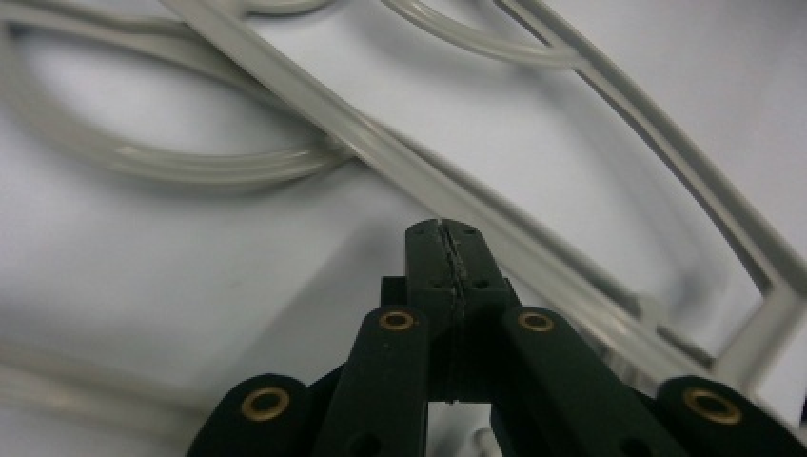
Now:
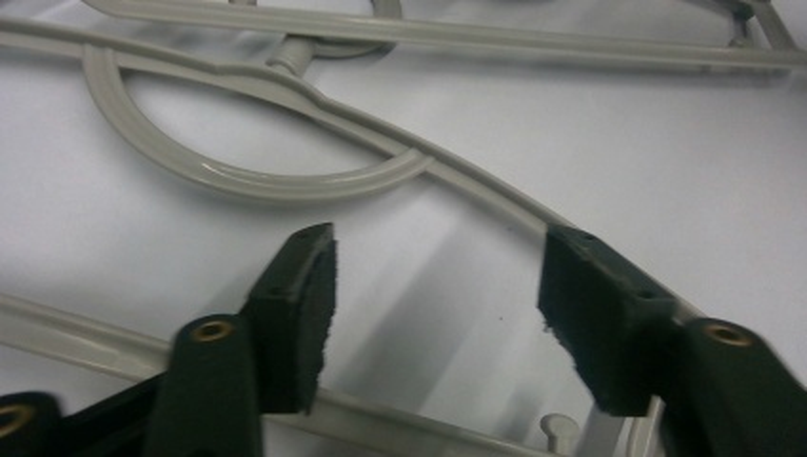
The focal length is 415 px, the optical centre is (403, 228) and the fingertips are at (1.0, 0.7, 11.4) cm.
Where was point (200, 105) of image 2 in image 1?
[109, 69]
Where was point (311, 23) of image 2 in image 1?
out of view
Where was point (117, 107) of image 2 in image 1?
[14, 83]
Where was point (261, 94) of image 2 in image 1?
[177, 56]
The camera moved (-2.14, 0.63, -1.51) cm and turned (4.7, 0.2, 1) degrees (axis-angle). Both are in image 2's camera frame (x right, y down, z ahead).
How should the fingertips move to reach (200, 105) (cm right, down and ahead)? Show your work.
Same point in image 1: (109, 69)
Lens distortion: small
With the camera's turn undone = (109, 69) rotated by (-4.7, -0.2, -1) degrees = (112, 112)
Shift in x = 112 - 200 = -88 px
Pixels from centre = 112 - 403 = -291 px
Depth = (focal length · move right - pixels from centre · move ahead) / shift = (415 · (-2.14) - (-291) · (-1.51)) / (-88) = (-888.1 - 439.41) / (-88) = -1327.51 / (-88) = 15.1 cm
Right of the camera = (x - centre x) · depth / focal length = (200 - 403) · 15.1 / 415 = -7.4 cm
Down from the camera = (y - centre y) · depth / focal length = (105 - 228) · 15.1 / 415 = -4.5 cm
Offset = (right, down, depth) - fingertips = (-7.4, -4.5, 15.1) - (1.0, 0.7, 11.4) = (-8.4, -5.2, 3.7) cm
Between the fingers? no
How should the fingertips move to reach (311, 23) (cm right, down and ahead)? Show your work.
Same point in image 1: out of view, so can't triangulate
Depth ≈ 16.2 cm
Right of the camera = (x - centre x) · depth / focal length = (311 - 403) · 16.2 / 415 = -3.6 cm
Down from the camera = (y - centre y) · depth / focal length = (23 - 228) · 16.2 / 415 = -8.0 cm
Offset = (right, down, depth) - fingertips = (-3.6, -8.0, 16.2) - (1.0, 0.7, 11.4) = (-4.6, -8.7, 4.8) cm
Between the fingers? no
